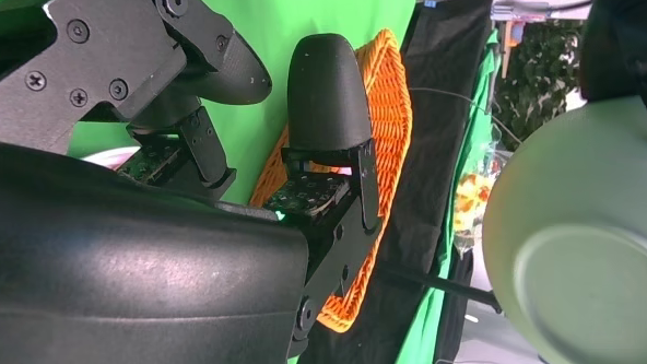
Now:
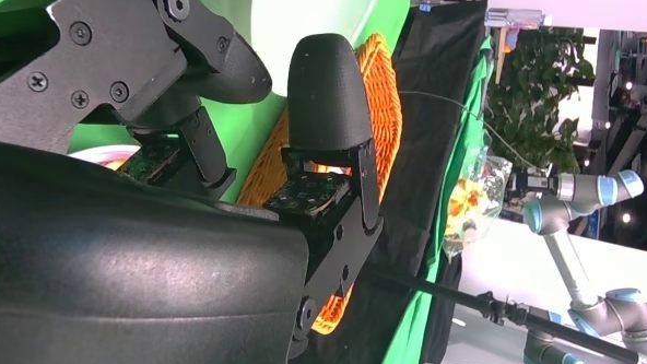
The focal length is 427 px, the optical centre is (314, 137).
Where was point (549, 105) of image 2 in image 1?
[556, 98]
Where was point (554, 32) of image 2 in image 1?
[560, 24]
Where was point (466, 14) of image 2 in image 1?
[471, 9]
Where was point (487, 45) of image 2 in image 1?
[494, 39]
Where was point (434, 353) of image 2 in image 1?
[448, 350]
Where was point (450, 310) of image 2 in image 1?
[463, 307]
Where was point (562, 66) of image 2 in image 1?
[569, 58]
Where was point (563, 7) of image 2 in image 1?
out of view
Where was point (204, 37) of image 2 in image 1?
on the gripper
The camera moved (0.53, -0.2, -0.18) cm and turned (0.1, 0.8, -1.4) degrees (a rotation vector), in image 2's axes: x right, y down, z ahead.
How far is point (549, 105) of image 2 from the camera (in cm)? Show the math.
Same point in image 1: (556, 98)
Lens distortion: small
With the camera's turn undone = (556, 98) rotated by (-0.1, -0.8, 1.4) degrees = (549, 105)
Parallax in x = 549 − 549 = 0 px, too small to triangulate
Estimated depth ≈ 399.2 cm
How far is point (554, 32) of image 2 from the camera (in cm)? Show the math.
Same point in image 1: (560, 24)
Lens distortion: small
With the camera's turn undone = (560, 24) rotated by (-0.1, -0.8, 1.4) degrees = (555, 32)
Parallax in x = 555 − 554 = 1 px, too small to triangulate
Estimated depth ≈ 399.0 cm
